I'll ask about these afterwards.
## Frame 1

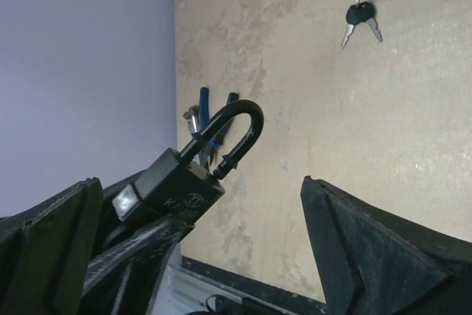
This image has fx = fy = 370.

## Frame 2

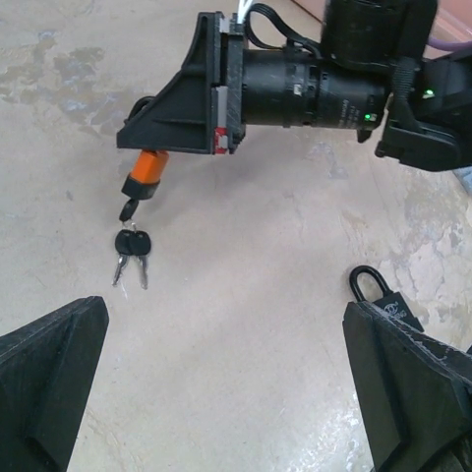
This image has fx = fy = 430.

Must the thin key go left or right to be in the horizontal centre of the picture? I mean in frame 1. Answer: left
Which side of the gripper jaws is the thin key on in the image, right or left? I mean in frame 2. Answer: left
